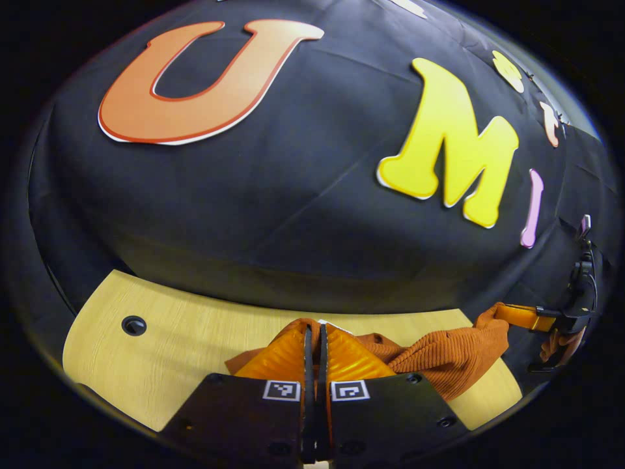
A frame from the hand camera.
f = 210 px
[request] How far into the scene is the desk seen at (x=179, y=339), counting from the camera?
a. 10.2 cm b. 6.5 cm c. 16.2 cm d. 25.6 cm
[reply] d
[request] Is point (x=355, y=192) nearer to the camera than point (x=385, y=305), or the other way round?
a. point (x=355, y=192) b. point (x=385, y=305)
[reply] a
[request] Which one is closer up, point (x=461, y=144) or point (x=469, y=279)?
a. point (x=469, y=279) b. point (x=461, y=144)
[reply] b
